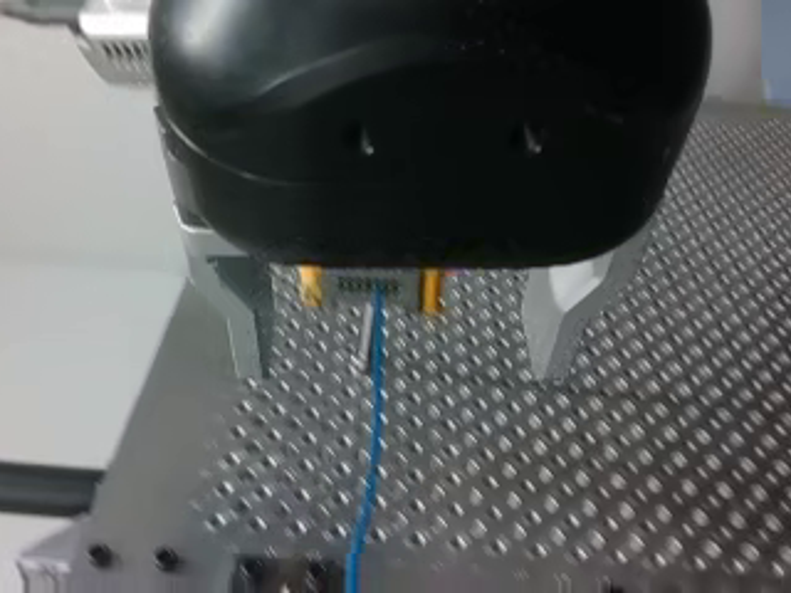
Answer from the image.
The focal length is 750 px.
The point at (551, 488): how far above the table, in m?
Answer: Its height is 0.000 metres.
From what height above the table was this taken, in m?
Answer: It's 0.318 metres up.
